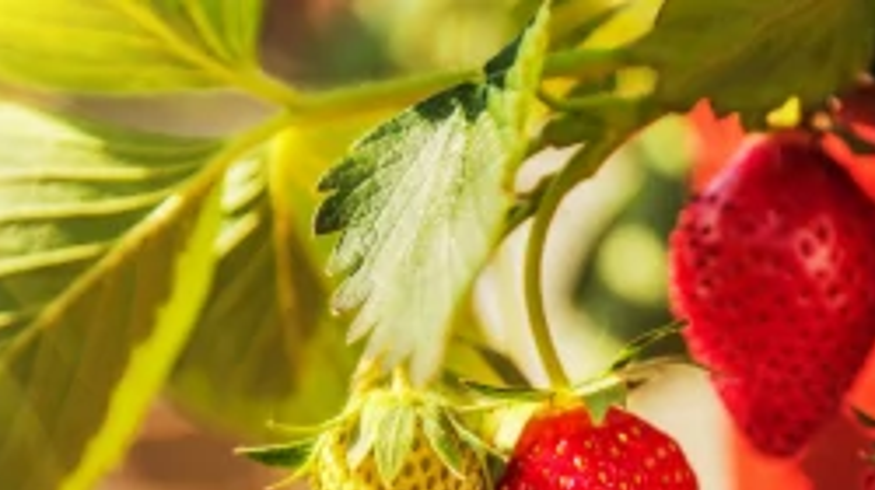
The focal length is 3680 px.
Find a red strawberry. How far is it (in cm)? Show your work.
Location: (782, 288)
Edges: (782, 134), (782, 456)
Size in pixels = 456 − 134 = 322 px
True size ≈ 4.1 cm
Depth = focal length × true size ÷ size in pixels = 3680 × 4.1 ÷ 322 = 46.9 cm
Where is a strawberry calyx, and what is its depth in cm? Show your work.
Location: (390, 435)
Edges: (239, 449), (481, 435)
Size in pixels = √((481 − 239)² + (449 − 435)²) = 242 px
True size ≈ 2.8 cm
Depth = focal length × true size ÷ size in pixels = 3680 × 2.8 ÷ 242 = 42.6 cm
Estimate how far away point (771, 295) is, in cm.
46.8
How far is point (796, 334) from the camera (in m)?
0.468
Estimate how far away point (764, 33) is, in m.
0.440
